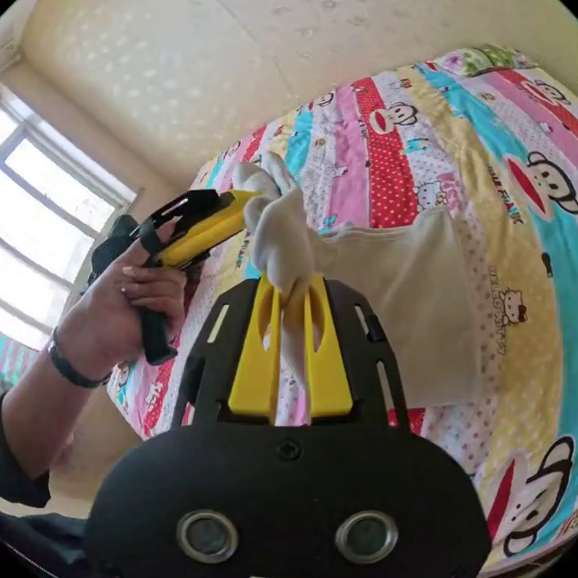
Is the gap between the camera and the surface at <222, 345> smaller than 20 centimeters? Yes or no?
yes

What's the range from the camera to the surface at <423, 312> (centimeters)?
27.7

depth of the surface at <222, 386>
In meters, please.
0.065

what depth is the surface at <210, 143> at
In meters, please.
1.280

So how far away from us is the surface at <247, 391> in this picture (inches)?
2.5

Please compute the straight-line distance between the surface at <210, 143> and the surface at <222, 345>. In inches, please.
66.3

